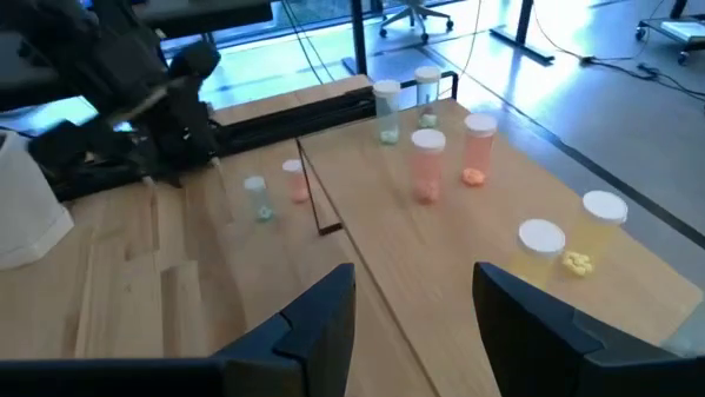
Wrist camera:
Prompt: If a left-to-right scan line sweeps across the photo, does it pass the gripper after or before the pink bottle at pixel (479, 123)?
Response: before

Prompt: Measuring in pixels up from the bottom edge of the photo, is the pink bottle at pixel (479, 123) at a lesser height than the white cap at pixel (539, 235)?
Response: no

